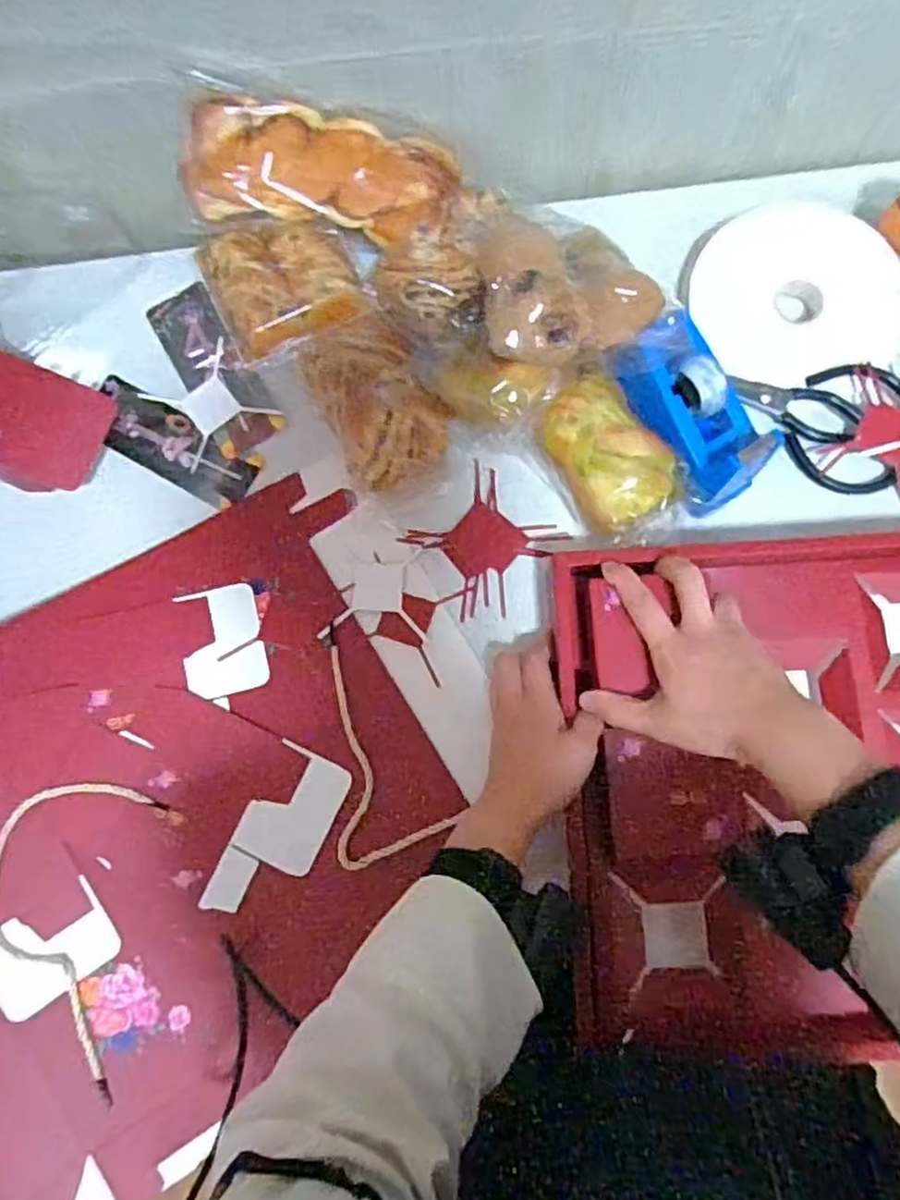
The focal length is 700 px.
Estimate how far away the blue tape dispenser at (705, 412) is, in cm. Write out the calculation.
Opposite edges: (636, 340), (746, 489)
Actual size ≈ 13.7 cm
Size in the image = √((746 - 636)² + (489 - 340)²) = 185 px
Distance from the camera = focal length · actual size / size in the image = 700 · 13.7 / 185 = 51.8 cm
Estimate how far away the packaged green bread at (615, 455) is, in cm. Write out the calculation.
Opposite edges: (563, 384), (646, 522)
Actual size ≈ 12.5 cm
Size in the image = √((646 - 563)² + (522 - 384)²) = 161 px
Distance from the camera = focal length · actual size / size in the image = 700 · 12.5 / 161 = 54.3 cm
